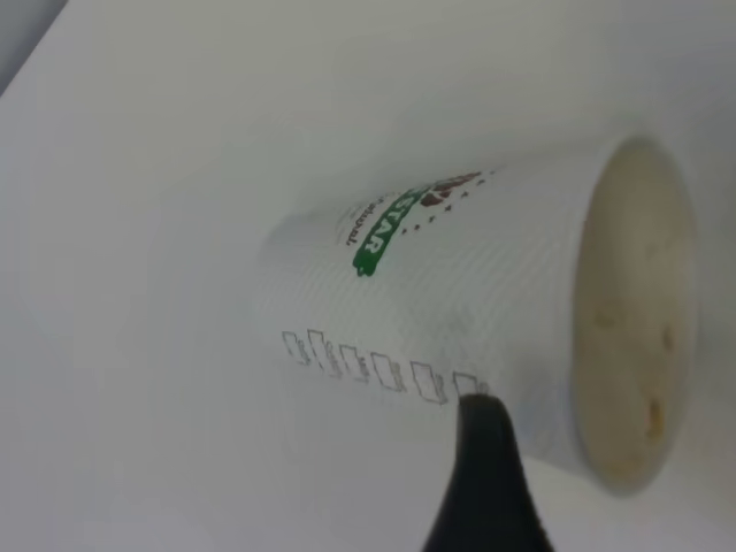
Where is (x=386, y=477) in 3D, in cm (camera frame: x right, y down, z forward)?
(0.5, 7.9, 28.8)

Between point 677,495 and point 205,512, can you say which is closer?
point 677,495

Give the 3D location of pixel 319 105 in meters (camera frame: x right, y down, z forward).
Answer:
(-0.023, -0.074, 0.291)

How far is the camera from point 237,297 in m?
0.322

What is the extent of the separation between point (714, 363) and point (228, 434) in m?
0.211

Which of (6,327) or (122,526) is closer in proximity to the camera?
(122,526)

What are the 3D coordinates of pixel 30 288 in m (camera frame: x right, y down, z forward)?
(-0.194, 0.002, 0.400)

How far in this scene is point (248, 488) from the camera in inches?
12.92

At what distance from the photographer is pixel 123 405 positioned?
0.368 meters

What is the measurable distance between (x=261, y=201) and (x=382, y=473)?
128mm

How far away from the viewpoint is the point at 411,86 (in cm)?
26.8

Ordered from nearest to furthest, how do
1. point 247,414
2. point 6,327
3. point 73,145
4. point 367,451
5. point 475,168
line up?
point 475,168 < point 367,451 < point 247,414 < point 73,145 < point 6,327

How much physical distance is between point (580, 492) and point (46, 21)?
1.139 ft

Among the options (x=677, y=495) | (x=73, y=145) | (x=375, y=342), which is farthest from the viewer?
(x=73, y=145)

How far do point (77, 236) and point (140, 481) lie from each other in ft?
0.435

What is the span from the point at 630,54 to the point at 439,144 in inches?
2.80

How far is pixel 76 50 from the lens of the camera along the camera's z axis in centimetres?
36.4

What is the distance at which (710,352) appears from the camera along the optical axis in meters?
0.223

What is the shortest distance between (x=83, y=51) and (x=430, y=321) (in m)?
0.283

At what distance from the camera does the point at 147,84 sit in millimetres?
341

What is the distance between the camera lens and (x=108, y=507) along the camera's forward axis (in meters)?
0.381

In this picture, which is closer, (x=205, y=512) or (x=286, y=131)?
(x=286, y=131)

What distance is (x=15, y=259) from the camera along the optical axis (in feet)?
1.326
